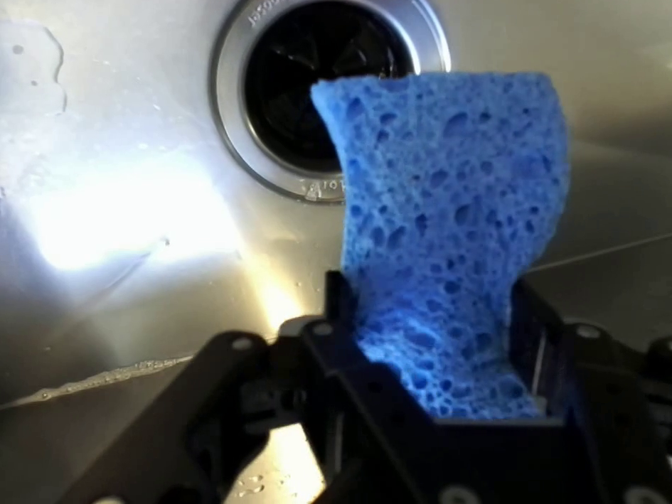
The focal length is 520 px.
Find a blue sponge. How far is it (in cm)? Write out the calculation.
Position in the image: (449, 163)
Opposite edges: (342, 253), (549, 241)
Span in pixels = √((549 − 342)² + (253 − 241)²) = 207 px
Physical span ≈ 6.0 cm
Depth = focal length × physical span / span in pixels = 520 × 6.0 / 207 = 15.1 cm
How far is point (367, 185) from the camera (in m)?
0.149
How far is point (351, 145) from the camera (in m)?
0.148
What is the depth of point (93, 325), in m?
0.318
